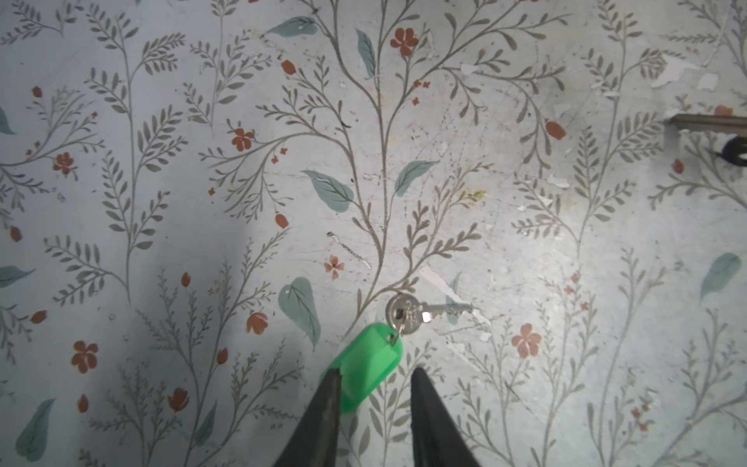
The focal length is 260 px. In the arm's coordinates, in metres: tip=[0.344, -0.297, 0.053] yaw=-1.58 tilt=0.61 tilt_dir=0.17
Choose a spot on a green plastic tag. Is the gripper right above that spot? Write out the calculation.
Green plastic tag: pixel (366, 370)
Where the gripper would land: (380, 354)
Error right in the picture ≈ -0.008 m
Error up in the picture ≈ -0.007 m
Picture right, in the arm's axes = (cos(yaw), sin(yaw)) = (cos(-1.58), sin(-1.58)) = (-0.009, -1.000)
Picture up, in the arm's axes = (-sin(yaw), cos(yaw)) = (1.000, -0.009)
Move = error right × picture right + error up × picture up = -0.008 × (-0.009, -1.000) + (-0.007) × (1.000, -0.009) = (-0.007, 0.008) m
Target = tip + move = (0.344, -0.297) + (-0.007, 0.008) = (0.337, -0.289) m
Distance to move = √((-0.007)² + 0.008²) = 0.011 m
Lined up (within 0.02 m)? 0.011 < 0.02, so yes
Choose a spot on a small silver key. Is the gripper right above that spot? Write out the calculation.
Small silver key: pixel (411, 317)
Where the gripper would land: (380, 354)
Error right in the picture ≈ 0.015 m
Error up in the picture ≈ 0.016 m
Picture right, in the arm's axes = (cos(yaw), sin(yaw)) = (cos(-1.58), sin(-1.58)) = (-0.009, -1.000)
Picture up, in the arm's axes = (-sin(yaw), cos(yaw)) = (1.000, -0.009)
Move = error right × picture right + error up × picture up = 0.015 × (-0.009, -1.000) + 0.016 × (1.000, -0.009) = (0.016, -0.015) m
Target = tip + move = (0.344, -0.297) + (0.016, -0.015) = (0.360, -0.312) m
Distance to move = √(0.016² + (-0.015)²) = 0.022 m
Lined up (within 0.02 m)? 0.022 ≥ 0.02, so no
